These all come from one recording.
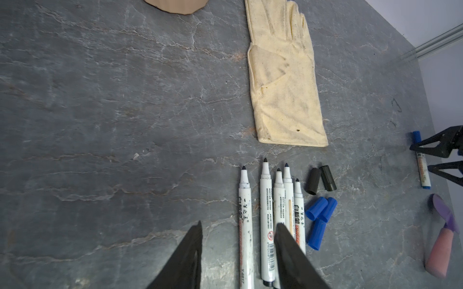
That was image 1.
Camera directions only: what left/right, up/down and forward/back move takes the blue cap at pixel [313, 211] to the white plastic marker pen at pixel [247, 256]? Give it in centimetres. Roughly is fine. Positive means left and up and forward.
9, -2, -5

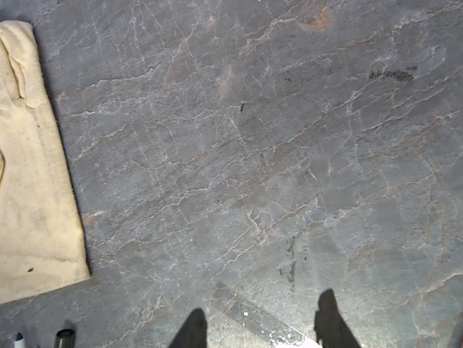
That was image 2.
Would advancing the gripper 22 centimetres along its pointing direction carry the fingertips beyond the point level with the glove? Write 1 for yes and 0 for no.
1

